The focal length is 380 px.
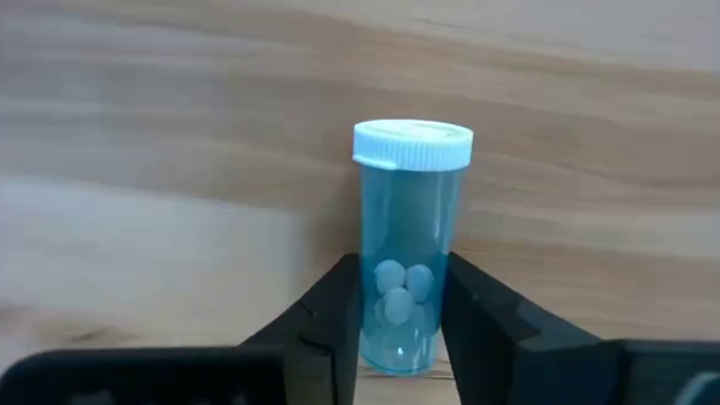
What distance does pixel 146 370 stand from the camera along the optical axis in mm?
35

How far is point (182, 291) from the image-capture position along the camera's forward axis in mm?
115

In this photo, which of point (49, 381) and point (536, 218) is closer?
point (49, 381)

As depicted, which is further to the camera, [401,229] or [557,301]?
[557,301]

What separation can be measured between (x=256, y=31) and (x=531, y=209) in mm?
86

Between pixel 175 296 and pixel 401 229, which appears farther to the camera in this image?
pixel 175 296

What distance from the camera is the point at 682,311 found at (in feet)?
0.367

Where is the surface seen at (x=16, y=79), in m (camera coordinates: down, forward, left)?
(-0.032, 0.097, 0.089)

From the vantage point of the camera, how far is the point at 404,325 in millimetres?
94

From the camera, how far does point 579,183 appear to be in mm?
101

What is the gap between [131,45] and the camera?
0.094 metres

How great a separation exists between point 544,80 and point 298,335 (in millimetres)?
84

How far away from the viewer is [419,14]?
0.090 meters

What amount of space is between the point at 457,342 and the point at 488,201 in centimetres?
4.0

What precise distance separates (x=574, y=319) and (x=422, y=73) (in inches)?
3.44

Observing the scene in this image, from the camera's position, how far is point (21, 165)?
4.11 inches

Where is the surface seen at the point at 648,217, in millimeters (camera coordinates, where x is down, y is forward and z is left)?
(4, 103, -81)

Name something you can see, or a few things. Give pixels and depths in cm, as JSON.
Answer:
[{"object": "blue bottle", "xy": [411, 215], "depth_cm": 8.6}]
